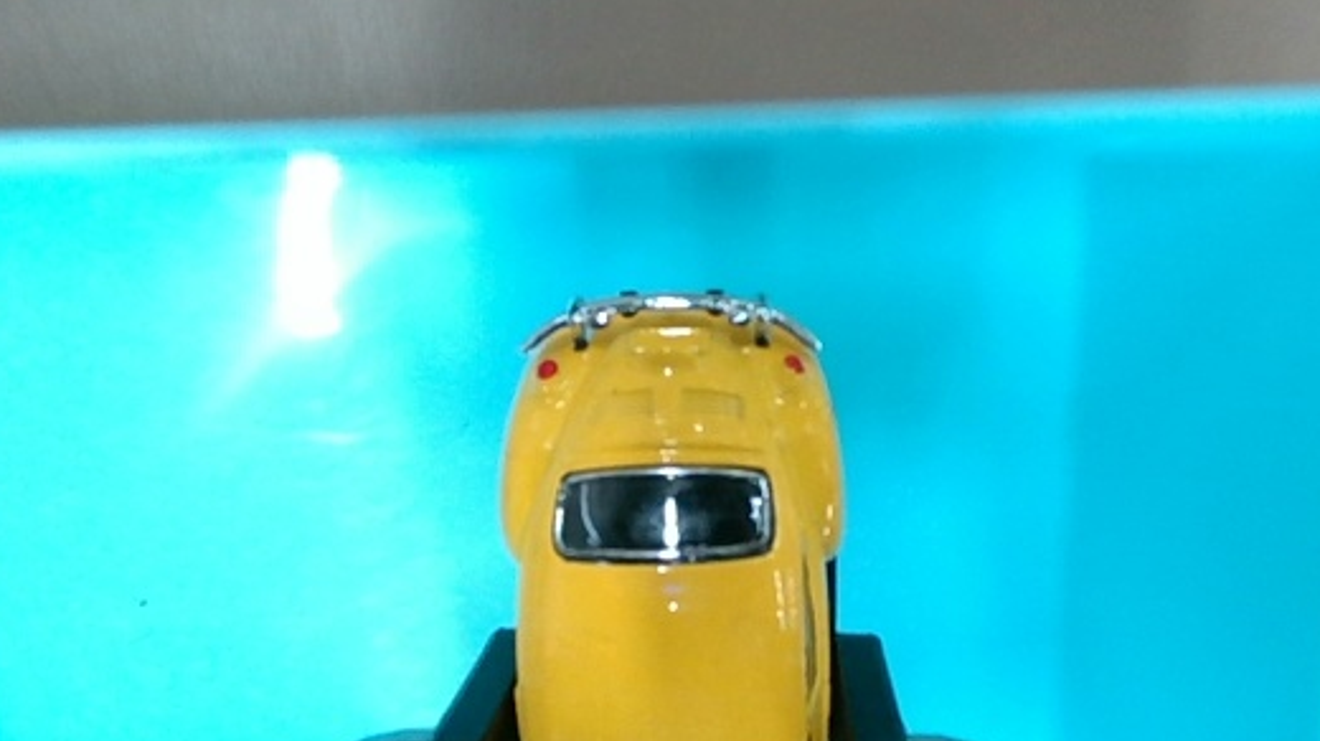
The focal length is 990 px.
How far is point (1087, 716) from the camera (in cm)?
25.7
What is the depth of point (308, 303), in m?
0.202
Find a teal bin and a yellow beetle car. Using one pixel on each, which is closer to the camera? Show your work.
Teal bin: at (1113, 326), depth ≈ 23.0 cm
Yellow beetle car: at (673, 447), depth ≈ 12.2 cm
Depths: 12.2 < 23.0
Closer to the camera: yellow beetle car
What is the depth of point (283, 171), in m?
0.195
